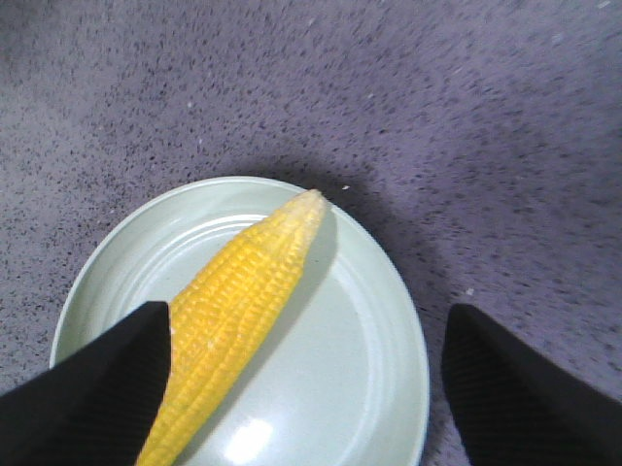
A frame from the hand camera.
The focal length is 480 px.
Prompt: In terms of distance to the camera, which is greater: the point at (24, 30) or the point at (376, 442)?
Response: point at (24, 30)

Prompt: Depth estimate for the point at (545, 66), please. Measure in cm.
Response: 24.8

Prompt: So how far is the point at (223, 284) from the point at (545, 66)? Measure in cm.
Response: 19.6

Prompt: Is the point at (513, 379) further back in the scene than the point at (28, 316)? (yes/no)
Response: No

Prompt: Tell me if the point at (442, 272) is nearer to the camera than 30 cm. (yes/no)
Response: Yes

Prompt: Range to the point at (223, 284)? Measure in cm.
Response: 21.6

